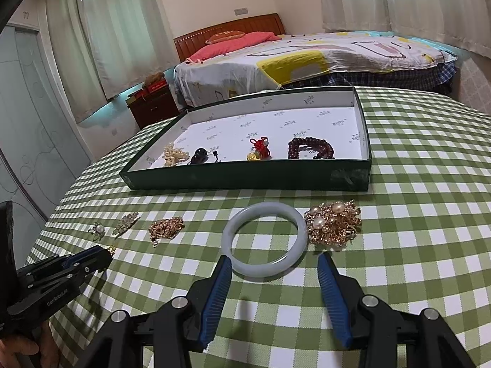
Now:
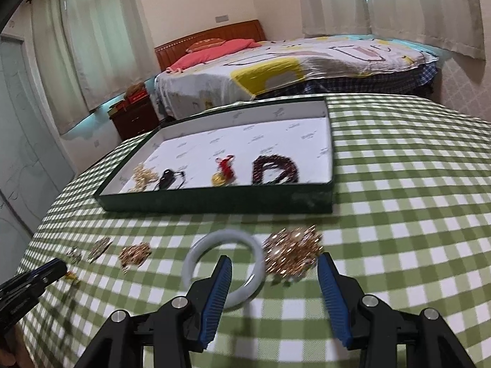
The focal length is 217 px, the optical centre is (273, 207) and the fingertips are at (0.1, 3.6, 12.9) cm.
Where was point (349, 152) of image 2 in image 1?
[379, 139]
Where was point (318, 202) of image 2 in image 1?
[355, 179]
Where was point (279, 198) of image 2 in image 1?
[317, 174]
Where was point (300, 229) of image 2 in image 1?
[341, 203]
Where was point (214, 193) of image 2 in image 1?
[252, 168]
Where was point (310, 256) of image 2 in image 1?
[350, 228]
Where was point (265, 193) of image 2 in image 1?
[304, 168]
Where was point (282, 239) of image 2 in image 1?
[323, 211]
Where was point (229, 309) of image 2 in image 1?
[271, 277]
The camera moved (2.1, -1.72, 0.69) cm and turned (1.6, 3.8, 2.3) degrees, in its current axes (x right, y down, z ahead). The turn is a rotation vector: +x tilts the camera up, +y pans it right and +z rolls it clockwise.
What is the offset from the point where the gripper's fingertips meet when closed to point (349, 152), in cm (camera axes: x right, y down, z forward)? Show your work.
Match in image 1: (379, 139)
Lens distortion: too large to triangulate
Estimated depth ~ 24.1 cm
Right of the camera ~ 9.1 cm
Down from the camera ~ -6.5 cm
From the fingertips = (right, down, depth) - fingertips = (9.1, -6.5, 24.1) - (0.1, 3.6, 12.9) = (9.0, -10.1, 11.2) cm
Would closing now pinch that exact spot? no
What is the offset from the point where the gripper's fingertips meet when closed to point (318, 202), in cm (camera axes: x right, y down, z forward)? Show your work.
Match in image 1: (355, 179)
Lens distortion: too large to triangulate
Estimated depth ~ 17.2 cm
Right of the camera = (x - centre x) * depth / focal length = (318 - 273) * 17.2 / 217 = 3.6 cm
Down from the camera = (y - centre y) * depth / focal length = (202 - 207) * 17.2 / 217 = -0.4 cm
From the fingertips = (right, down, depth) - fingertips = (3.6, -0.4, 17.2) - (0.1, 3.6, 12.9) = (3.5, -4.0, 4.3) cm
Would closing now pinch that exact spot? no
